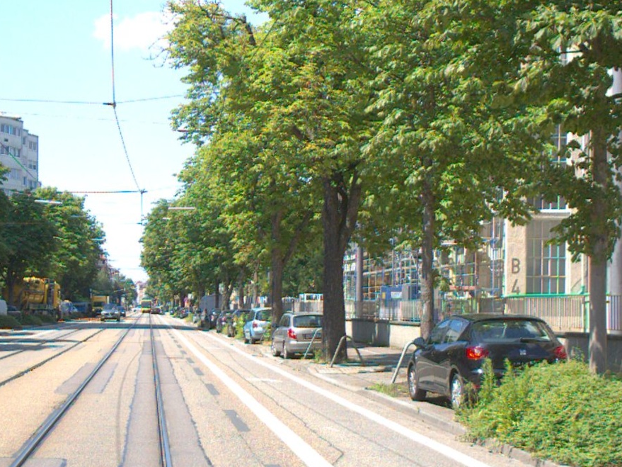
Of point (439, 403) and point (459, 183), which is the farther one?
point (459, 183)

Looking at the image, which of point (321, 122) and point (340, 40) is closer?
point (340, 40)

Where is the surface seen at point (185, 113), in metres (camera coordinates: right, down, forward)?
(-4.82, -4.36, 43.85)

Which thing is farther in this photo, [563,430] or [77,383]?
[77,383]

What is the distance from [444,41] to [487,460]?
15.9ft

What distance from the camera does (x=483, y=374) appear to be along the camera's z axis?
15056 mm

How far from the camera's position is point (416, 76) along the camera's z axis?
63.5 ft

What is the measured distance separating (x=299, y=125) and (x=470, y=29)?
14.9 meters

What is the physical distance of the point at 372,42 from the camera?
21336mm

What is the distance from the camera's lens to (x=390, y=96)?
1952cm

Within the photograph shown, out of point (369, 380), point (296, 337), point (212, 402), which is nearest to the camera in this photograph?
point (212, 402)

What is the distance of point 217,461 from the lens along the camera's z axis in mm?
11100

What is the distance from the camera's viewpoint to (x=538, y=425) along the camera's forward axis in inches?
510

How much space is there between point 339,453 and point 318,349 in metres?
20.2

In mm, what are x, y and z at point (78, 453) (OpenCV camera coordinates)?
(-2353, 2127, 11363)

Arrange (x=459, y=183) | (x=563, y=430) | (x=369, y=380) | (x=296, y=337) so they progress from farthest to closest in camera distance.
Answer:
(x=296, y=337)
(x=459, y=183)
(x=369, y=380)
(x=563, y=430)

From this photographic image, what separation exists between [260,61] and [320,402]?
12918 mm

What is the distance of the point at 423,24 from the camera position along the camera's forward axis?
12.4 metres

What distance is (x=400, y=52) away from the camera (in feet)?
64.2

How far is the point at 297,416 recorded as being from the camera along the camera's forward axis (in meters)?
16.4

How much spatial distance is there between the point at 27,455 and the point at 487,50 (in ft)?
22.2

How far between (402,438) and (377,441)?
26.4 inches

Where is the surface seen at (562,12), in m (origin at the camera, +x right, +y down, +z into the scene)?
(2.66, -2.23, 12.73)
